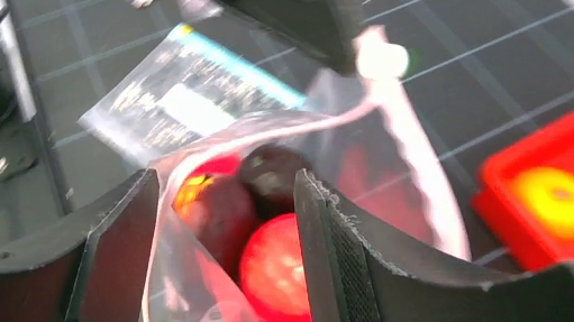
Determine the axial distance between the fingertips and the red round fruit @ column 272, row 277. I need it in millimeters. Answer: About 28 millimeters, forward only.
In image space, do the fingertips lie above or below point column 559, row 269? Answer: In the picture, the fingertips are above point column 559, row 269.
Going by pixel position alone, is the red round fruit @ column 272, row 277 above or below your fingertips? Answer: The red round fruit @ column 272, row 277 appears below the fingertips in the photo.
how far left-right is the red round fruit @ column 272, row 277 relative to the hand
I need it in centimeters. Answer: Maybe 2.8 centimeters to the right.
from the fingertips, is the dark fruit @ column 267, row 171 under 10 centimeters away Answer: No
